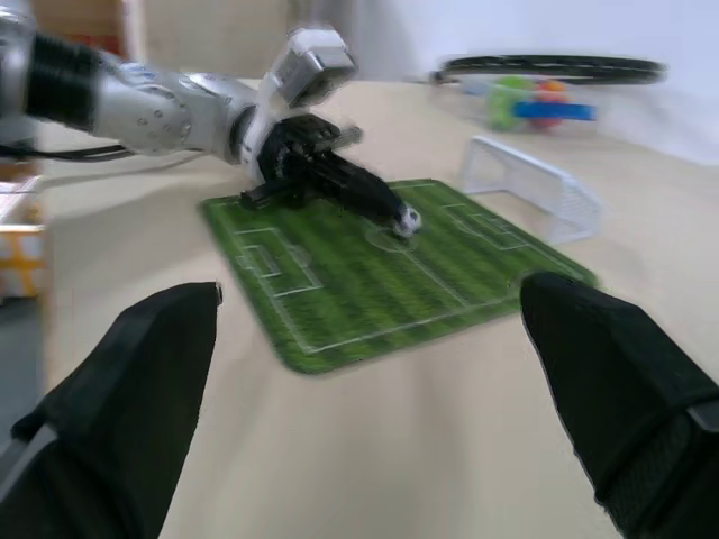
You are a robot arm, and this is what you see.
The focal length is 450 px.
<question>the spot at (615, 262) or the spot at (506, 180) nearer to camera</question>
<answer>The spot at (615, 262)</answer>
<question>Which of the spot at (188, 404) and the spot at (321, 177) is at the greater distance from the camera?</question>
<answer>The spot at (321, 177)</answer>
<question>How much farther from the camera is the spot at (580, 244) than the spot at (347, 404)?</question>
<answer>Around 16.4 centimetres</answer>
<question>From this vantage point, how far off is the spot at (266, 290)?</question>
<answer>Around 25.0 centimetres</answer>
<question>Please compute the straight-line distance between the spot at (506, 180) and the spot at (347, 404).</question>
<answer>Around 32.8 centimetres</answer>
